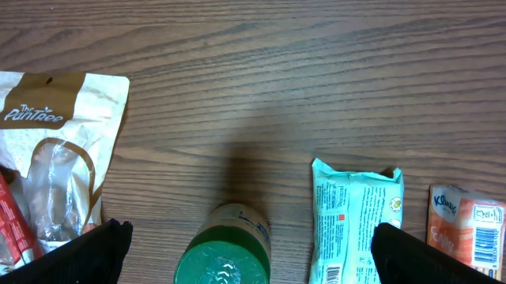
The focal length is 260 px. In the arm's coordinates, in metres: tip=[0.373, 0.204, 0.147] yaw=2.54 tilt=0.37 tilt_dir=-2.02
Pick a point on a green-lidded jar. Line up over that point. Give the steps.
Green-lidded jar: pixel (225, 259)
Going straight down, the gripper lands at: (260, 166)
Offset right in the image ~ -0.020 m
Offset up in the image ~ -0.045 m
Image right, in the arm's axes = (cos(yaw), sin(yaw)) = (cos(2.54), sin(2.54)) = (-0.824, 0.566)
Image up, in the arm's axes = (-sin(yaw), cos(yaw)) = (-0.566, -0.824)
Move = offset right * image right + offset up * image up = -0.020 * (-0.824, 0.566) + (-0.045) * (-0.566, -0.824) = (0.042, 0.026) m
Goal = tip + move = (0.373, 0.204) + (0.042, 0.026) = (0.415, 0.230) m
Length of the move = sqrt(0.042**2 + 0.026**2) = 0.049 m
Lined up already (within 0.02 m)? 0.049 >= 0.02, so no
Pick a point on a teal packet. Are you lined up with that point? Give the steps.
Teal packet: pixel (357, 197)
Going straight down, the gripper lands at: (260, 166)
Offset right in the image ~ 0.082 m
Offset up in the image ~ -0.021 m
Image right, in the arm's axes = (cos(yaw), sin(yaw)) = (cos(2.54), sin(2.54)) = (-0.824, 0.566)
Image up, in the arm's axes = (-sin(yaw), cos(yaw)) = (-0.566, -0.824)
Move = offset right * image right + offset up * image up = 0.082 * (-0.824, 0.566) + (-0.021) * (-0.566, -0.824) = (-0.056, 0.064) m
Goal = tip + move = (0.373, 0.204) + (-0.056, 0.064) = (0.317, 0.268) m
Length of the move = sqrt((-0.056)**2 + 0.064**2) = 0.085 m
Lined up (within 0.02 m)? 0.085 >= 0.02, so no
